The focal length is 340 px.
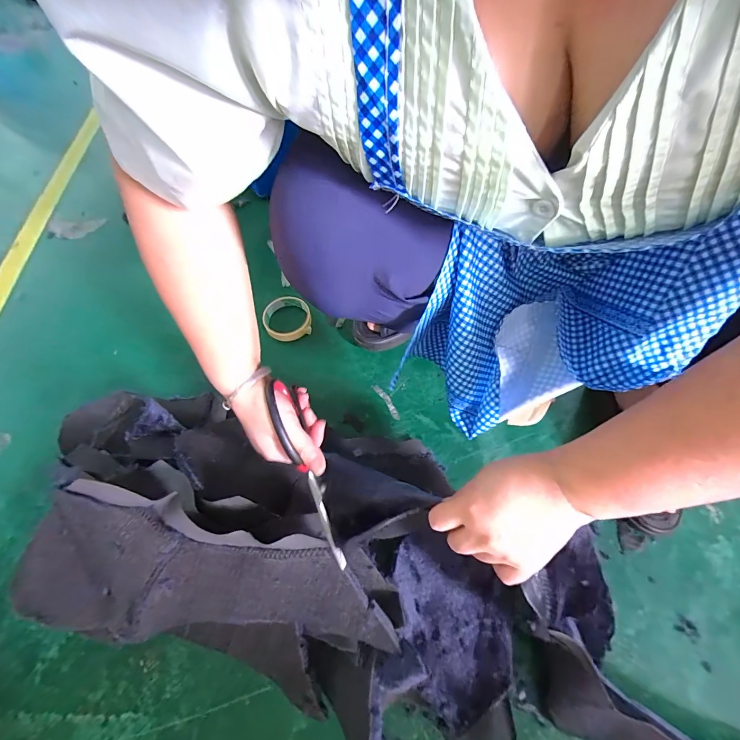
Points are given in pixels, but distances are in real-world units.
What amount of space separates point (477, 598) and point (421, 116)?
0.479 meters

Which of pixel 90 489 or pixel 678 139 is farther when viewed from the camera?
pixel 90 489

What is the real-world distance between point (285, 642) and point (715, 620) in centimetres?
53.8

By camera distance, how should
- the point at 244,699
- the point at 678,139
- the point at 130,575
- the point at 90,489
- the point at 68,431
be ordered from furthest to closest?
the point at 68,431, the point at 244,699, the point at 130,575, the point at 90,489, the point at 678,139

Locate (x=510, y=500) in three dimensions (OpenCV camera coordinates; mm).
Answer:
(103, 95, 251)

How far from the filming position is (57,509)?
1.259ft

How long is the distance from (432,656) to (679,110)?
48.7cm

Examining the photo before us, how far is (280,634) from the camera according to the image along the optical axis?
0.394 metres

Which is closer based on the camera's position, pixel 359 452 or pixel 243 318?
pixel 243 318

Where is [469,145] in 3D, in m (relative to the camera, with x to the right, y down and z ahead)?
(0.050, -0.113, 0.172)

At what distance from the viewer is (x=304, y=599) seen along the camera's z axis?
0.357 m

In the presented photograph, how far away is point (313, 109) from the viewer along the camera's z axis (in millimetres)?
185

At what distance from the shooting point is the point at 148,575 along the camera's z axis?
1.166 ft

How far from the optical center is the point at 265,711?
1.344 ft

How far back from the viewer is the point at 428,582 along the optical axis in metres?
0.424

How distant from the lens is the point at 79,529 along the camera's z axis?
380 millimetres

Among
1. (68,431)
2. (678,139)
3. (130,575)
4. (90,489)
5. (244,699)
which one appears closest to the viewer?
(678,139)

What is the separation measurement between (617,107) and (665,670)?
601mm

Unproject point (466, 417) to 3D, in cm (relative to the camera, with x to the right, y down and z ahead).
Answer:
(10.7, 5.2, 38.1)

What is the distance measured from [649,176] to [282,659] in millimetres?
534

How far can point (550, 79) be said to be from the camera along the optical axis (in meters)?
0.166

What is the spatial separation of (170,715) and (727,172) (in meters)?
0.680

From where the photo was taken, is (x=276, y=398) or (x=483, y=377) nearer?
(x=276, y=398)
